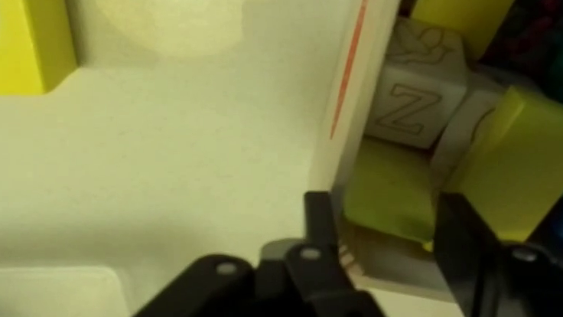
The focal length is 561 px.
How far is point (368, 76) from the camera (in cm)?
14.5
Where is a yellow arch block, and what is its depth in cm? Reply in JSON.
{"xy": [36, 11], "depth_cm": 18.2}
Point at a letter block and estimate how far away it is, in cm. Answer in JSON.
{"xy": [420, 83], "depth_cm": 16.6}
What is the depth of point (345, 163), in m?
0.158
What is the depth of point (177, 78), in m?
0.215
